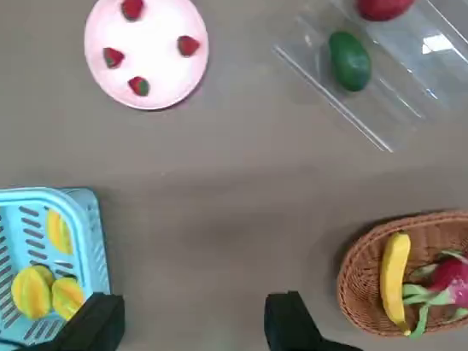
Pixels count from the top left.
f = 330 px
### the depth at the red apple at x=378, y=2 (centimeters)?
Around 41.9 cm.

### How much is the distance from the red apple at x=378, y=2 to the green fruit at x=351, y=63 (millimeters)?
93 mm or so.

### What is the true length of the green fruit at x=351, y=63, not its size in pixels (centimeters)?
I'd guess 8.9 cm.

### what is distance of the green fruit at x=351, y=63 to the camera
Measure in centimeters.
Around 50.0 cm.

